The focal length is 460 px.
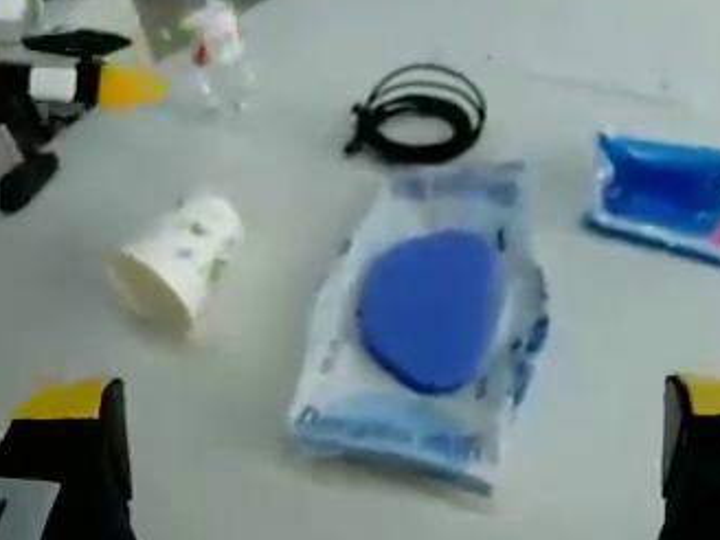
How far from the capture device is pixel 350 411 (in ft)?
0.738

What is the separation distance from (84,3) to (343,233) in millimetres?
1903

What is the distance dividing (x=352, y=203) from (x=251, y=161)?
0.394 ft

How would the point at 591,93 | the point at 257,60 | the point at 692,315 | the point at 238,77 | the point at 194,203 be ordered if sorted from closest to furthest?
the point at 692,315 < the point at 194,203 < the point at 591,93 < the point at 238,77 < the point at 257,60

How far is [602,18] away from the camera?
49.2cm

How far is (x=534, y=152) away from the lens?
0.343 meters

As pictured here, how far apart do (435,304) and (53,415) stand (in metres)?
0.207

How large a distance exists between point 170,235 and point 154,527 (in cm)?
17.2

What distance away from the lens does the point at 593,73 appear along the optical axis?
15.90 inches

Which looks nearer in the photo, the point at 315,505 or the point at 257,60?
the point at 315,505

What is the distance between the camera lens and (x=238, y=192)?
378 millimetres

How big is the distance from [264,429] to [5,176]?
46.0 cm

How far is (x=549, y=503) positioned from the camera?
0.608ft

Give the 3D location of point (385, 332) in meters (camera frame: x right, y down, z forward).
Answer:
(0.013, 0.034, 0.252)

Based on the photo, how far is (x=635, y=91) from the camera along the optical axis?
0.372m

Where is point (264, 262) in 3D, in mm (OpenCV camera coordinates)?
(-66, -4, 320)

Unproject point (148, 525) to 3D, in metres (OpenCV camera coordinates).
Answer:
(-0.115, 0.144, 0.208)

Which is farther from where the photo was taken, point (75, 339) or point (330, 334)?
point (75, 339)

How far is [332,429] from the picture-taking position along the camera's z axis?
21.2 cm

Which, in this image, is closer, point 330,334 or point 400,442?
point 400,442

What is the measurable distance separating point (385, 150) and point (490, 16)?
0.336 metres

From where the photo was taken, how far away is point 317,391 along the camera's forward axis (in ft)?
0.764

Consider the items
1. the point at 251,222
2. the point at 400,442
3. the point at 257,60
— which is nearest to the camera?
the point at 400,442
